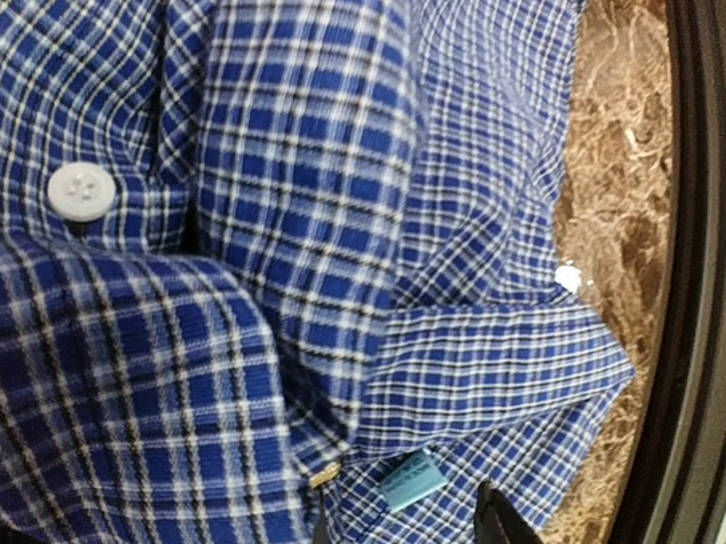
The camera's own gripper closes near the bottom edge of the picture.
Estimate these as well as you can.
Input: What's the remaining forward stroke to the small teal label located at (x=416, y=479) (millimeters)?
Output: 34mm
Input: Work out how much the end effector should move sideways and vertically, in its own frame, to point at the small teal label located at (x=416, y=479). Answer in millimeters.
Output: right 8mm, down 27mm
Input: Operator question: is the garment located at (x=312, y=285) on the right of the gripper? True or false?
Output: false
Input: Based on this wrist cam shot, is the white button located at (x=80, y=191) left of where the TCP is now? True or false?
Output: true
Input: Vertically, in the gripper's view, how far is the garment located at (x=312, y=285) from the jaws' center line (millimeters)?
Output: up 59mm
